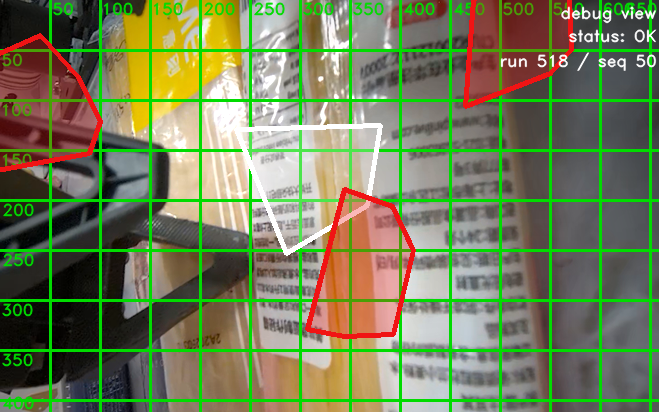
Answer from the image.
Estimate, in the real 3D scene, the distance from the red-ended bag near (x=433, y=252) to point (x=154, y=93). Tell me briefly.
162 millimetres
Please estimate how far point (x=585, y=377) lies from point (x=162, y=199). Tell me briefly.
Roughly 104 millimetres.
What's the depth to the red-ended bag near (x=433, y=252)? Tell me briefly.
Somewhere near 82 millimetres.
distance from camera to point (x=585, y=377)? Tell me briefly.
It's 88 millimetres away.
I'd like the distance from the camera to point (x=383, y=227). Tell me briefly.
It's about 88 millimetres away.
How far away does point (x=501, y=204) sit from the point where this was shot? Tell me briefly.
Around 78 millimetres.
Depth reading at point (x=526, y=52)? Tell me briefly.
Approximately 93 millimetres.
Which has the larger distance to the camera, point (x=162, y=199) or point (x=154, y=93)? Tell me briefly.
Point (x=154, y=93), by depth.
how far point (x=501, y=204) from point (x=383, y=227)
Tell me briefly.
The distance is about 26 millimetres.
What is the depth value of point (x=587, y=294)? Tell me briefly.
87 millimetres.
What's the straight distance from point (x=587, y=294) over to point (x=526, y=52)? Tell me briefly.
Best guess: 56 millimetres.
